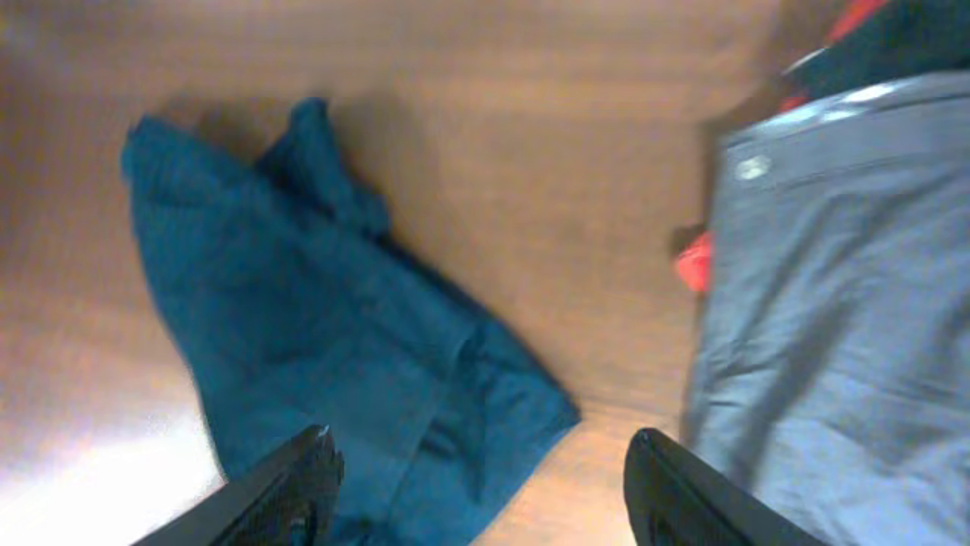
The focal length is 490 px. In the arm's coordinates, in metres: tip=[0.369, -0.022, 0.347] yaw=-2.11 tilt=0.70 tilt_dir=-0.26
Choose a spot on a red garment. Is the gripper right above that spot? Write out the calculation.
Red garment: at (694, 258)
Going straight down, the gripper lands at: (572, 404)
Error right in the picture: about 0.107 m
Error up in the picture: about 0.120 m
Picture right, in the arm's axes = (cos(yaw), sin(yaw)) = (cos(-2.11), sin(-2.11)) = (-0.513, -0.858)
Picture up, in the arm's axes = (-sin(yaw), cos(yaw)) = (0.858, -0.513)
Move = error right * picture right + error up * picture up = 0.107 * (-0.513, -0.858) + 0.120 * (0.858, -0.513) = (0.048, -0.153) m
Target = tip + move = (0.369, -0.022) + (0.048, -0.153) = (0.417, -0.175) m
Distance to move = sqrt(0.048^2 + (-0.153)^2) = 0.160 m
Lined up (within 0.02 m)? 0.160 >= 0.02, so no
